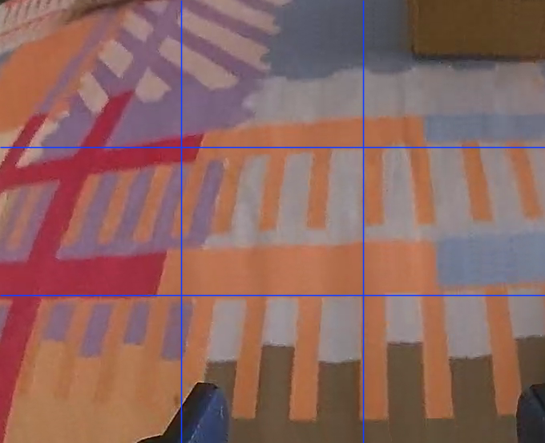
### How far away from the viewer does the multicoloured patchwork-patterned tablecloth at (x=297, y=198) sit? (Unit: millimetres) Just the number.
236

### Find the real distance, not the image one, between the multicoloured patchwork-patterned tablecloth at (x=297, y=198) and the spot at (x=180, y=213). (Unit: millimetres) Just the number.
62

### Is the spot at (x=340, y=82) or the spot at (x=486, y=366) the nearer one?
spot at (x=486, y=366)

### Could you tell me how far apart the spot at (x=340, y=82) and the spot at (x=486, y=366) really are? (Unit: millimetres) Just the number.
193

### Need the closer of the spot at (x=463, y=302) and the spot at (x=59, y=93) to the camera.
spot at (x=463, y=302)

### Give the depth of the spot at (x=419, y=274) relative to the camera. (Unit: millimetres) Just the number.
193

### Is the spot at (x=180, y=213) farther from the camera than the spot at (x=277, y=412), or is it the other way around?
spot at (x=180, y=213)

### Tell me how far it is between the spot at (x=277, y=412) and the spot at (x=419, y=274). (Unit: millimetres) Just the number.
79

